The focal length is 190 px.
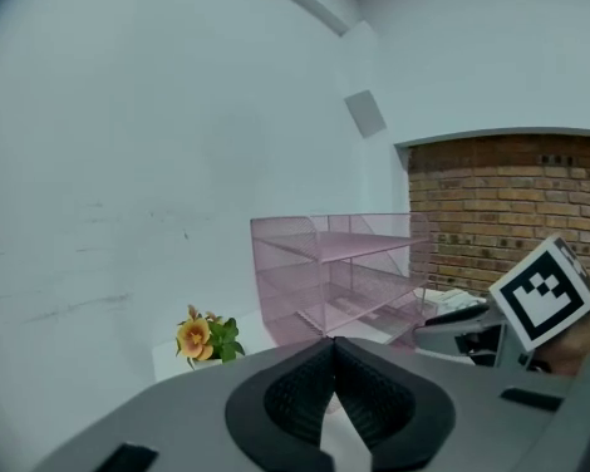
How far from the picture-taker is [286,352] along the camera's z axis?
87 mm

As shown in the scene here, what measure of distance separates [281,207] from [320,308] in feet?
1.562

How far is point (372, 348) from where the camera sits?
81mm

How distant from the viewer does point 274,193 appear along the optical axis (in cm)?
61.3

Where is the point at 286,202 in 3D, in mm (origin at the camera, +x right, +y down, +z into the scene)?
(-29, -113, 644)

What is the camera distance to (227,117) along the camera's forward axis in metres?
0.503

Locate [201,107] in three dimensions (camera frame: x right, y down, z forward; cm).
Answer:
(-26.5, -34.8, 45.5)

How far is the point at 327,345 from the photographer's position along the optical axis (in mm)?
90

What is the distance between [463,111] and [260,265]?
3.325ft

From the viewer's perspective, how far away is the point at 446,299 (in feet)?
1.247

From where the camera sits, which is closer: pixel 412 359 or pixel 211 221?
pixel 412 359

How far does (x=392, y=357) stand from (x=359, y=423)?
45 millimetres

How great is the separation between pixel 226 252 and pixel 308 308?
371 mm

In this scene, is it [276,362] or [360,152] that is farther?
[360,152]

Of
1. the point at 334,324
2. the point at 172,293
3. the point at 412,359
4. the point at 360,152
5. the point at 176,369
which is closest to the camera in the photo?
the point at 412,359

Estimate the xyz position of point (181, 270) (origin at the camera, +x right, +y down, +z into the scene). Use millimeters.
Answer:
(-289, 82, 453)

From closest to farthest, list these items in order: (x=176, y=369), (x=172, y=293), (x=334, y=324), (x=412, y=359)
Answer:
(x=412, y=359)
(x=334, y=324)
(x=176, y=369)
(x=172, y=293)

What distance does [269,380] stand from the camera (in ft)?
0.203

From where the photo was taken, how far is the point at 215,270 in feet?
1.659

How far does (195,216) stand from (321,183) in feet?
1.563

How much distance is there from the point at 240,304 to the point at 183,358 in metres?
0.218

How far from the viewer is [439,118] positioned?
631 millimetres

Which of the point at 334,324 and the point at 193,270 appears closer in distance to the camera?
the point at 334,324
